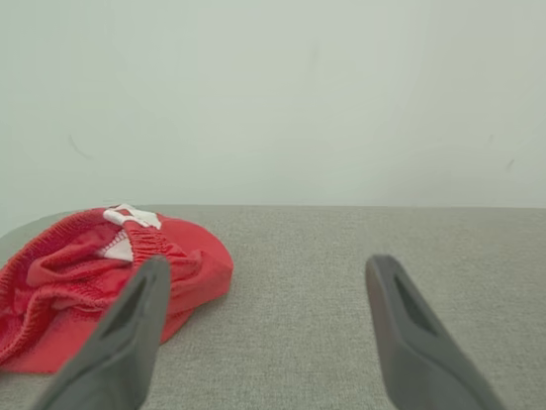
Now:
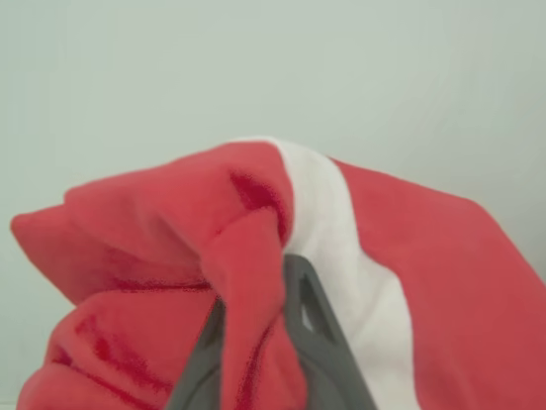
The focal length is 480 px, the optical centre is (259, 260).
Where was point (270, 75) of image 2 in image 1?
[186, 27]
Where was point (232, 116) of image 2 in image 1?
[160, 52]
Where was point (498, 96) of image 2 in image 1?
[327, 56]
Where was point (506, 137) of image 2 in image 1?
[334, 85]
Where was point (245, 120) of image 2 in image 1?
[169, 56]
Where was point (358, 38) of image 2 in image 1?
[241, 9]
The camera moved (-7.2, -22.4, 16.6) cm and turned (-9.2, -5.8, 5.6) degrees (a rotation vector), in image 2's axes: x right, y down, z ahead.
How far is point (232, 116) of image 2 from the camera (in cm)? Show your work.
Match in image 1: (160, 52)
Lens distortion: small
With the camera's turn undone = (160, 52) rotated by (9.2, 5.8, -5.6) degrees = (179, -33)
Parallax in y = -33 - 116 = -149 px
Pixels from centre = -33 - 260 = -293 px
Depth = (focal length * move down - pixels from centre * move ahead) / parallax = (480 * (-22.4) - (-293) * 16.6) / (-149) = (-10752 - (-4863.8)) / (-149) = -5888.2 / (-149) = 39.5 cm
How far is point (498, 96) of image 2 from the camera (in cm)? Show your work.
Match in image 1: (327, 56)
Lens distortion: small
With the camera's turn undone = (327, 56) rotated by (9.2, 5.8, -5.6) degrees = (359, -57)
Parallax in y = -57 - 96 = -153 px
Pixels from centre = -57 - 260 = -317 px
Depth = (focal length * move down - pixels from centre * move ahead) / parallax = (480 * (-22.4) - (-317) * 16.6) / (-153) = (-10752 - (-5262.2)) / (-153) = -5489.8 / (-153) = 35.9 cm
